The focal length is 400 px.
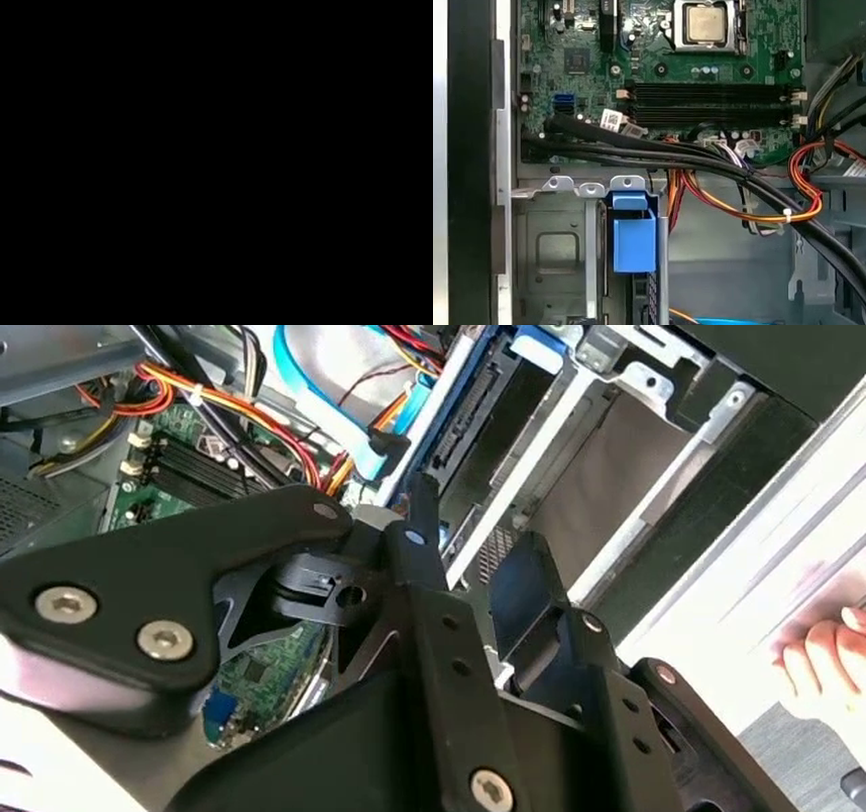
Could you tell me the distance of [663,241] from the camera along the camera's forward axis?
8.16 inches

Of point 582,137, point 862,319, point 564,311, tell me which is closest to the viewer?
point 582,137

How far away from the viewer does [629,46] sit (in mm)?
339

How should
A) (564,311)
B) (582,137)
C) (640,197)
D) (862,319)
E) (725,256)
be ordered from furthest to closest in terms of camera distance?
(725,256), (564,311), (862,319), (582,137), (640,197)

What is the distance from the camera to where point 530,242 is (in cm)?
33.5

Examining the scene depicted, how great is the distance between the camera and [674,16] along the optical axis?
1.126 ft

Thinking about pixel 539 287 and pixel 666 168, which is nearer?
pixel 666 168

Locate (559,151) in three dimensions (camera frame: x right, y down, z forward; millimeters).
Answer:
(-64, -7, 281)

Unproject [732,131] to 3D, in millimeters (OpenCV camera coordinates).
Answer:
(69, -26, 344)

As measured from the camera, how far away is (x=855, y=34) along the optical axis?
31.1 centimetres

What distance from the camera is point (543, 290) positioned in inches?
13.16

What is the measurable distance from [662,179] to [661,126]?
6.2cm

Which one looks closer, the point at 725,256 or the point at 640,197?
the point at 640,197

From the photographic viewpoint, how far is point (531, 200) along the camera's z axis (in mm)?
337

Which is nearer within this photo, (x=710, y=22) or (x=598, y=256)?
(x=598, y=256)

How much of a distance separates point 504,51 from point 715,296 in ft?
0.914

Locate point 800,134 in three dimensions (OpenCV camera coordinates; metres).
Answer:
(0.128, -0.023, 0.352)

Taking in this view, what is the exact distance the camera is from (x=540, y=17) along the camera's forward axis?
32.7 centimetres

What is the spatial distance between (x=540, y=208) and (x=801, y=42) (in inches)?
10.77

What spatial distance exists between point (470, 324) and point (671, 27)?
0.276 m

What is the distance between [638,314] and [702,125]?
0.171 m

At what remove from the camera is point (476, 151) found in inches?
6.71

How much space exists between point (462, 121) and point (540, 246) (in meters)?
0.190
